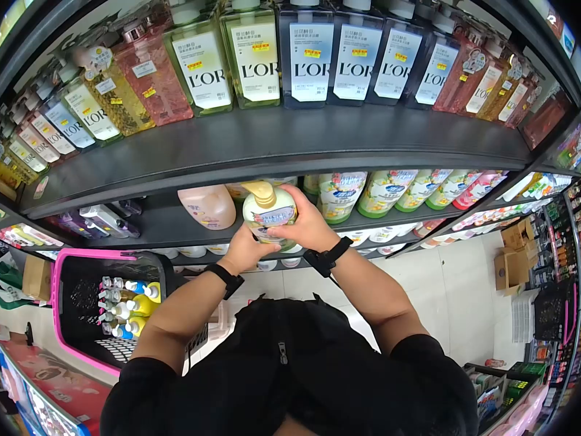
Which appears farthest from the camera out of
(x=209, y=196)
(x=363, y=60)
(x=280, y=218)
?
(x=209, y=196)

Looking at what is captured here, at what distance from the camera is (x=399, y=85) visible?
29.2 centimetres

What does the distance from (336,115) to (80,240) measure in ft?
2.994

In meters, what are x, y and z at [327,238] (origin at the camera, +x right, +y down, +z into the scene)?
(0.069, 0.038, 0.410)

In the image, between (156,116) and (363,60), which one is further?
(156,116)

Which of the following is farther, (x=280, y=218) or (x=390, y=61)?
(x=280, y=218)

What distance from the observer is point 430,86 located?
28.1 cm

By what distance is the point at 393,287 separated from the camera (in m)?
0.370

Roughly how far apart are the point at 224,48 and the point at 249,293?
128.0 centimetres

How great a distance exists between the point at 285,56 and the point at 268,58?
24mm

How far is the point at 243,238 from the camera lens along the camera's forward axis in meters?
0.464

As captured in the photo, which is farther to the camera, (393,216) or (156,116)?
(393,216)

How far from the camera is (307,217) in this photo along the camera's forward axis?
1.328ft

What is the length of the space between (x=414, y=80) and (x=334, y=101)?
0.149 meters

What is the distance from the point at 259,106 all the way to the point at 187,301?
362mm

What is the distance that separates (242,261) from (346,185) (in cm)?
26.1

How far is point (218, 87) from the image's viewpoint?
0.909 ft

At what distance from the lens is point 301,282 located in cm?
134.1

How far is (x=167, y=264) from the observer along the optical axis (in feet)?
1.651

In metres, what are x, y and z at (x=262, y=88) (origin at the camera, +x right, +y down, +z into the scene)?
(-0.041, -0.192, 0.292)

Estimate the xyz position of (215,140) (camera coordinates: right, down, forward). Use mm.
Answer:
(-123, -127, 338)

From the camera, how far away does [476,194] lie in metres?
0.514

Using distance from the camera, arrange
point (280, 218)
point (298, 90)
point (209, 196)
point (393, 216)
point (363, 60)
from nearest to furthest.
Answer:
point (363, 60) < point (298, 90) < point (280, 218) < point (209, 196) < point (393, 216)
